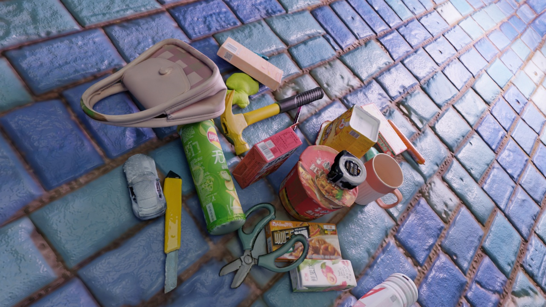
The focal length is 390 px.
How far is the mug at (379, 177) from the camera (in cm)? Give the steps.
Edge pixels: (382, 153), (382, 208)
Physical size parallel to the image plane ~ 12.3 cm
Size in pixels = 208 - 153 = 55 px
Distance = focal length * physical size / size in pixels = 390 * 12.3 / 55 = 87.2 cm
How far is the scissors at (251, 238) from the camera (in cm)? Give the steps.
Edge pixels: (275, 216), (219, 275)
Physical size parallel to the image plane ~ 14.4 cm
Size in pixels = sqrt((275 - 219)**2 + (275 - 216)**2) = 81 px
Distance = focal length * physical size / size in pixels = 390 * 14.4 / 81 = 69.3 cm
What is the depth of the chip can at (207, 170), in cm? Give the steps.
Edge pixels: (196, 122), (229, 233)
Physical size parallel to the image plane ~ 21.1 cm
Size in pixels = sqrt((229 - 196)**2 + (233 - 122)**2) = 116 px
Distance = focal length * physical size / size in pixels = 390 * 21.1 / 116 = 70.9 cm
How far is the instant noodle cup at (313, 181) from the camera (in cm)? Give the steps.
Edge pixels: (279, 189), (357, 189)
Physical size parallel to the image plane ~ 15.8 cm
Size in pixels = 357 - 279 = 78 px
Distance = focal length * physical size / size in pixels = 390 * 15.8 / 78 = 79.0 cm
